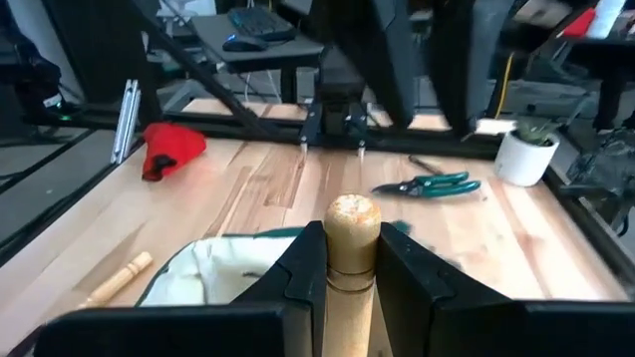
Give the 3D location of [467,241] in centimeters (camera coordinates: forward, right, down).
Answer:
(42.5, 20.0, 8.4)

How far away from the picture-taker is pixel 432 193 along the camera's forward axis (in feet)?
1.606

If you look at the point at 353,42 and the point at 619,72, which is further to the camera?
the point at 619,72

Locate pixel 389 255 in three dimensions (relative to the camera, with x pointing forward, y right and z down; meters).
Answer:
(0.082, 0.018, 0.020)

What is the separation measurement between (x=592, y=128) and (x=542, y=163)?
2726 mm

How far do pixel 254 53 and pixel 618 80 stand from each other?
2.508 metres

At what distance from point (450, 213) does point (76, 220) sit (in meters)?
0.530

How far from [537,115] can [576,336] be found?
10.769 feet

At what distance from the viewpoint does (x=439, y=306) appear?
0.057 meters

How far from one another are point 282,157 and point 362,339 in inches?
19.44

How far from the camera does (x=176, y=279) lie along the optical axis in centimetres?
21.7

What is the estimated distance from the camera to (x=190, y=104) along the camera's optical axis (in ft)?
2.521

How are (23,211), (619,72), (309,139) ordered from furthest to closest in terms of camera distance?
(619,72), (23,211), (309,139)

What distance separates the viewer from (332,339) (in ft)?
0.372

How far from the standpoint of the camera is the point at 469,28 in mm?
129

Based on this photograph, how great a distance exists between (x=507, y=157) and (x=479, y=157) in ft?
0.236

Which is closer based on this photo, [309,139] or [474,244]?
[474,244]

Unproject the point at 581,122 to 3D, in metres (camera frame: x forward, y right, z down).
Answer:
(2.609, 2.192, -0.468)

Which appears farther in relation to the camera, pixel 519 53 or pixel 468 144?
pixel 468 144

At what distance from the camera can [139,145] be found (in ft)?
2.023

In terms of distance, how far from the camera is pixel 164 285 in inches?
8.24

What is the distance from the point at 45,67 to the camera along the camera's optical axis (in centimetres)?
63.9

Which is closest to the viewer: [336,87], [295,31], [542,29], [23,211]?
[542,29]
